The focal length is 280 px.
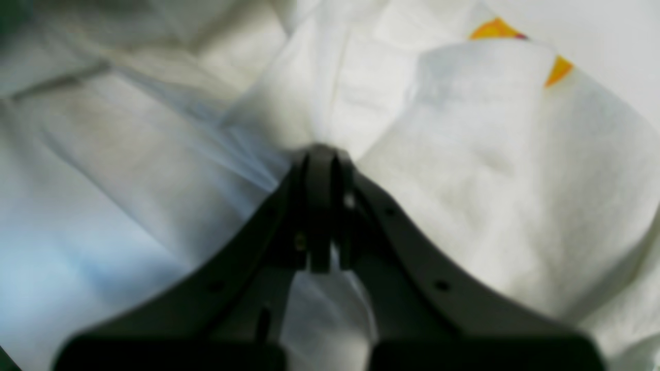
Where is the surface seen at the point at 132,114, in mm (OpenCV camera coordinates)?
(-94, -34, 133)

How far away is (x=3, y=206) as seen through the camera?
0.127 meters

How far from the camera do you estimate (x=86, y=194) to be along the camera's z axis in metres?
0.129

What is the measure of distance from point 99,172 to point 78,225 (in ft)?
0.092

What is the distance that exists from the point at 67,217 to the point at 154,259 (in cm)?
4.4

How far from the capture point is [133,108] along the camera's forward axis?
13.4cm

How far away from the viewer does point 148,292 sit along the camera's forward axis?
0.134 metres

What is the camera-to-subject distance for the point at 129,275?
133 mm

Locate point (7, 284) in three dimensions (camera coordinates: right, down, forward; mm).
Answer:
(-154, 47, 131)

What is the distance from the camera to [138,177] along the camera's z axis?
0.414 ft

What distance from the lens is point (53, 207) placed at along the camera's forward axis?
12.8 centimetres

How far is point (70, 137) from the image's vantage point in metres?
0.124

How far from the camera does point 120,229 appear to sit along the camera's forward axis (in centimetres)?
13.1

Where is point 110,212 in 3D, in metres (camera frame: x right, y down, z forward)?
(-0.102, 0.012, 0.130)
